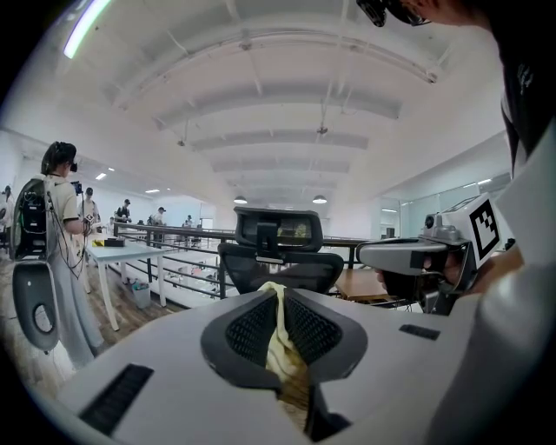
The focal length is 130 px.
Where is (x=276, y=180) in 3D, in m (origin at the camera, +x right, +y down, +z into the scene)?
(-0.097, -1.661, 5.017)

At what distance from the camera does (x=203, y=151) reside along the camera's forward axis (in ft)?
12.15

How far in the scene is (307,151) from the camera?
363.8 centimetres

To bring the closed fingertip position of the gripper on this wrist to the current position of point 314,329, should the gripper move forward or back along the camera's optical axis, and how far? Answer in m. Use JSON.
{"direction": "back", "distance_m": 0.045}

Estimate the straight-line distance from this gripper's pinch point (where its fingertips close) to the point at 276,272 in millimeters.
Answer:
379

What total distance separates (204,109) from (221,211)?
4175 millimetres

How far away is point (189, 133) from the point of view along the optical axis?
274.6cm

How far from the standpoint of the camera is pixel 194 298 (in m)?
1.55

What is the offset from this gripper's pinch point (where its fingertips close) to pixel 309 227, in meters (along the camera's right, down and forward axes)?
(0.097, -0.037, 0.333)

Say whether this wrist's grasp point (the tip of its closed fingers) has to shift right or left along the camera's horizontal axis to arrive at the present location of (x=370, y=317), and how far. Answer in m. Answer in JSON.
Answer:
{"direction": "right", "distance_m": 0.038}

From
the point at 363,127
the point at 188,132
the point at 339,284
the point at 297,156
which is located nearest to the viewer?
the point at 339,284

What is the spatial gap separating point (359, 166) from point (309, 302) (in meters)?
4.86

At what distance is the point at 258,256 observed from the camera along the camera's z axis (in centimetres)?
43.6

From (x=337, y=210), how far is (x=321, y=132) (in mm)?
3282

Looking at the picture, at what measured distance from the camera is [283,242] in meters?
0.44

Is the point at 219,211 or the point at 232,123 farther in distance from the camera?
the point at 219,211

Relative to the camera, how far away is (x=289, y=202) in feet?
18.21

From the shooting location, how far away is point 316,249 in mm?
450

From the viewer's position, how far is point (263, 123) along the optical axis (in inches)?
108.32

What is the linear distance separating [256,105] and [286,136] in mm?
1208

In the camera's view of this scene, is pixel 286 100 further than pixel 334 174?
No

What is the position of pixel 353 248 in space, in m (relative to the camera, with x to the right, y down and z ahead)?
(0.819, 0.285, 1.329)

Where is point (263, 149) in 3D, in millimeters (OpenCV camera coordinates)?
(-471, -2238, 3674)

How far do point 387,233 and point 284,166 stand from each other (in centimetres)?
374.5

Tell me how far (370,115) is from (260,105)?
234.7 centimetres

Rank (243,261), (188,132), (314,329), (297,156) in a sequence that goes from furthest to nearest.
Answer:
(297,156) → (188,132) → (243,261) → (314,329)

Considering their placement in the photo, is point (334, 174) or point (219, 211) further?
point (219, 211)
